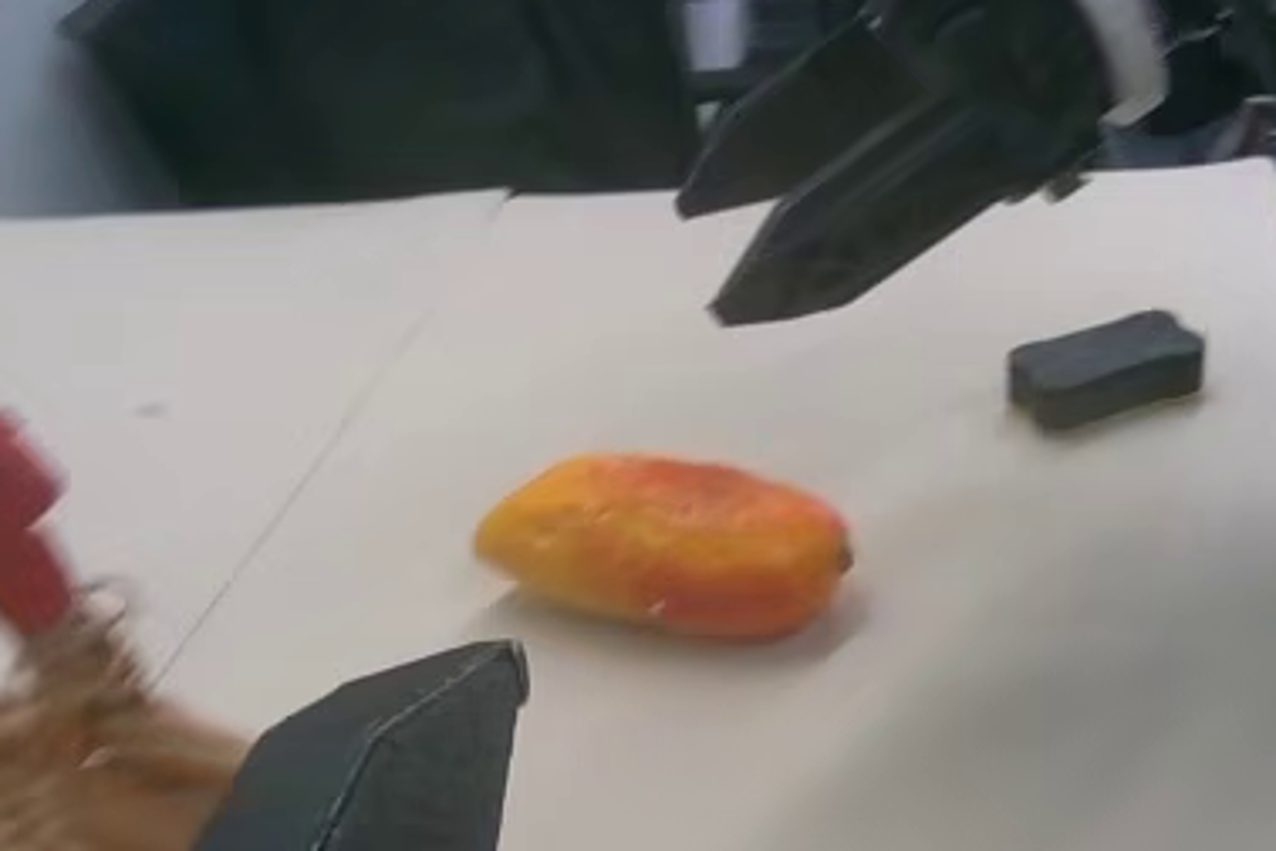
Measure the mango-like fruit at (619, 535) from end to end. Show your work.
Actual size ≈ 10.5 cm
Edges: (487, 514), (843, 573)
Apparent size = √((843 - 487)² + (573 - 514)²) = 361 px
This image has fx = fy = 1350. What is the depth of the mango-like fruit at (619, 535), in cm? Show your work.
Distance = focal length · actual size / apparent size = 1350 · 10.5 / 361 = 39.3 cm
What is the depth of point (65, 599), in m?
0.230
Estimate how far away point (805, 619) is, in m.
0.389
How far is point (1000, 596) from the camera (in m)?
0.411
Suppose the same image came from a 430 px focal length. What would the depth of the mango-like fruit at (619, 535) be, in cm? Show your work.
Distance = focal length · actual size / apparent size = 430 · 10.5 / 361 = 12.5 cm
